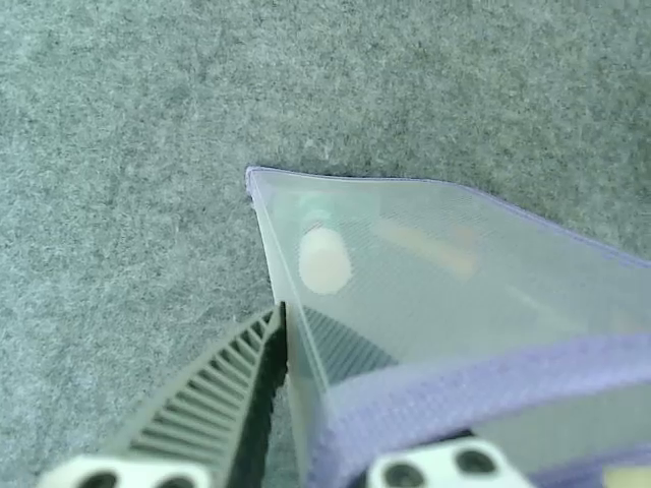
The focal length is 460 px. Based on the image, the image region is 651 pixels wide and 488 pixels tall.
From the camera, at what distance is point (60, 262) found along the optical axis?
0.711ft

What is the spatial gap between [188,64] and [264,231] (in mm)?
90

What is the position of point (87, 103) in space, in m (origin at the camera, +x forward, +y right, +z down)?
(0.218, -0.111, -0.066)

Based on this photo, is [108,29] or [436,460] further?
[108,29]

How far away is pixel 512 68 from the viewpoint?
251mm

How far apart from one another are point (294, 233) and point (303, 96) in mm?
76

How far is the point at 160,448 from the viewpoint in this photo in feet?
0.275

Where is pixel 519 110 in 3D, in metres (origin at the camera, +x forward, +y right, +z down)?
(0.253, 0.108, -0.073)

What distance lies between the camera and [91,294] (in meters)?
0.219

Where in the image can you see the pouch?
[448, 285]

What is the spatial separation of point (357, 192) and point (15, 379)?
18.2 centimetres

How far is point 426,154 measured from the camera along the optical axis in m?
0.246

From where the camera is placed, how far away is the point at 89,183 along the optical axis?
0.717ft

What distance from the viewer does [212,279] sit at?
0.747 feet

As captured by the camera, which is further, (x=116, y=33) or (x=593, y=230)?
(x=593, y=230)

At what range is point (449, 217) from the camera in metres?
0.230

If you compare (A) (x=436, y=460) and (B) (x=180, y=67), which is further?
(B) (x=180, y=67)

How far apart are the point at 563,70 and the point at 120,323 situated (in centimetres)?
26.8
